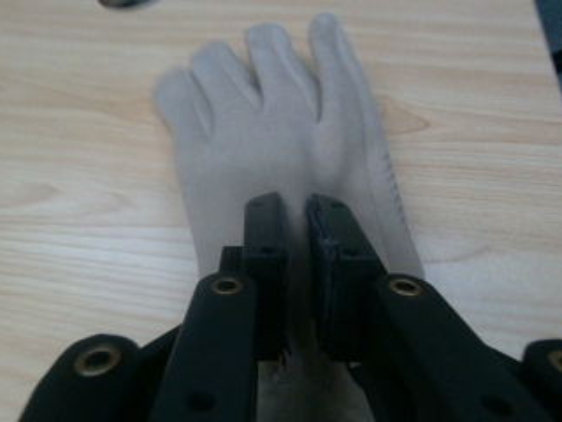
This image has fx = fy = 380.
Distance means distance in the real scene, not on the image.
How distant is the point at x=309, y=378 from the point at x=180, y=262? -> 7.3 cm.
What's the distance to the point at x=137, y=95 from the camera position? -> 19.8 cm.
Tell me the distance from the camera to the point at x=362, y=305. -> 7.9 cm.
